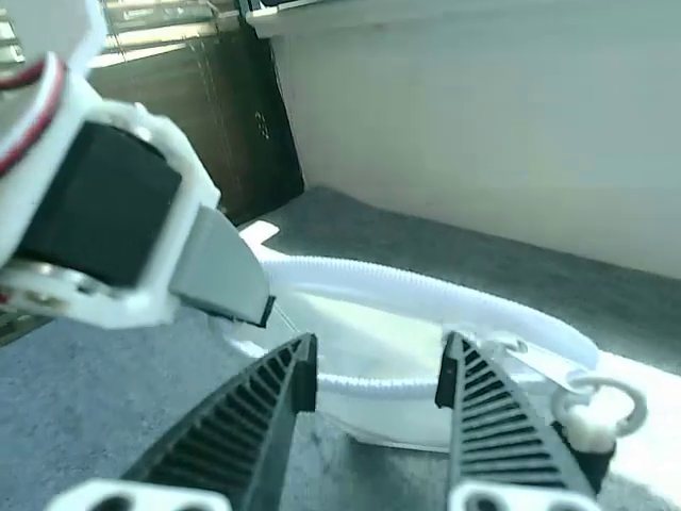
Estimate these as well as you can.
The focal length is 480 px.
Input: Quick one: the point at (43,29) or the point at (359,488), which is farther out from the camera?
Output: The point at (359,488).
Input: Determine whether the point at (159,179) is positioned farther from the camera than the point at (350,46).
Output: No.
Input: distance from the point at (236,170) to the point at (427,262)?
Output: 34.0 centimetres.
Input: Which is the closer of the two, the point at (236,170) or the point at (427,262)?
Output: The point at (427,262).
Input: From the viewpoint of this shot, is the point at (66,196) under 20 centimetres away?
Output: Yes.
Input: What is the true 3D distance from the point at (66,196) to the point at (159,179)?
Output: 2.1 centimetres.
